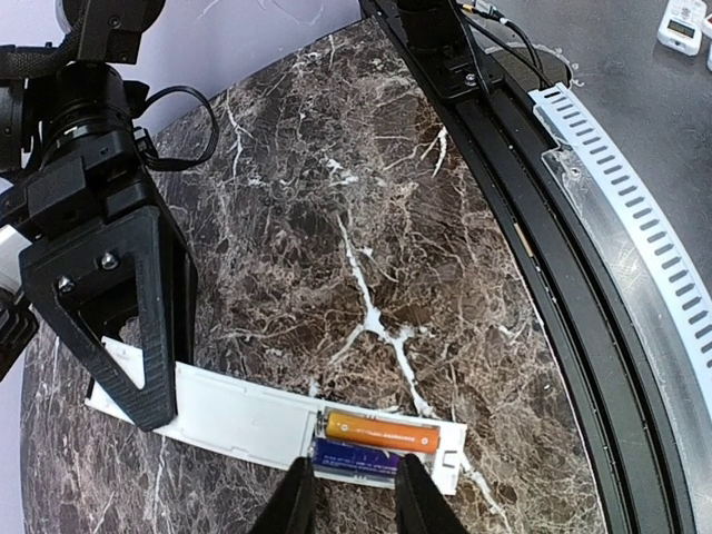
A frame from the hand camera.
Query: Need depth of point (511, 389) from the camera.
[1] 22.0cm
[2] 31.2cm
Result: 1
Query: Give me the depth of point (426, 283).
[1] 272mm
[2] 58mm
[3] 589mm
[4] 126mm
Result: 1
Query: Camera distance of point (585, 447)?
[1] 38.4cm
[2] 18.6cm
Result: 2
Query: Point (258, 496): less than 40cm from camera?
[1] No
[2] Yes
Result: 2
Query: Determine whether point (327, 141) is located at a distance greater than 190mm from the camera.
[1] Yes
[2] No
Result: 1
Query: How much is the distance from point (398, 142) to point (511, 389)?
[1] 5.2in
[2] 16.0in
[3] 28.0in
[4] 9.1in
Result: 4
